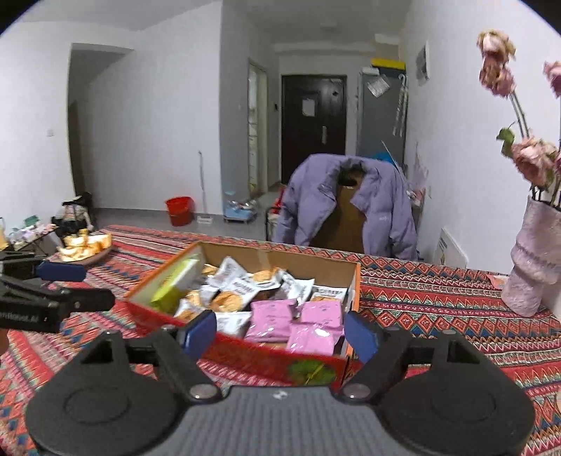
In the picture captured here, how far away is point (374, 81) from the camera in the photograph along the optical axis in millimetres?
2246

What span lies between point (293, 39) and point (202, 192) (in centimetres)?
306.8

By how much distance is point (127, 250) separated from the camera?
0.637 metres

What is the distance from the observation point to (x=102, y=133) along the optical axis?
112.19 inches

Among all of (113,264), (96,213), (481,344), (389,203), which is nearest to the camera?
(481,344)

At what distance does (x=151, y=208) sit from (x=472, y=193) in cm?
346.9

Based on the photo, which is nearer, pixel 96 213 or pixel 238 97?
pixel 238 97

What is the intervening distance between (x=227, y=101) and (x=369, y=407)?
309.9 cm

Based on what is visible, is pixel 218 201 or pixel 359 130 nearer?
pixel 359 130

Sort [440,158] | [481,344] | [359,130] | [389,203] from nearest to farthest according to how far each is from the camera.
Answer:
[481,344] → [389,203] → [440,158] → [359,130]

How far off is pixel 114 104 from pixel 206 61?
5.137ft

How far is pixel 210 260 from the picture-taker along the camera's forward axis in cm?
53.0

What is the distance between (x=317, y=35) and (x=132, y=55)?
9.083ft

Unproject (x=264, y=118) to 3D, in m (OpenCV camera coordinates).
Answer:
(-0.285, -2.141, 3.736)

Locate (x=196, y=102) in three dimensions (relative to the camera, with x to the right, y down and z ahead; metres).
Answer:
(-0.945, -1.653, 2.415)

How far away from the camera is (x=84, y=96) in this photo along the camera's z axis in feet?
8.607

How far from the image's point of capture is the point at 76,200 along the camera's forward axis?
1.841 m

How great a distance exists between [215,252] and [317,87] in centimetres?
449.7

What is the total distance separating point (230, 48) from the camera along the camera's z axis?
228.6 cm

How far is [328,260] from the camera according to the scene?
18.08 inches

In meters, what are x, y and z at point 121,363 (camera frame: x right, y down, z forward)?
(-0.049, 0.034, 0.063)

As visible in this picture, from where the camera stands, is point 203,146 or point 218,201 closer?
point 203,146

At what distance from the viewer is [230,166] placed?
292.8cm
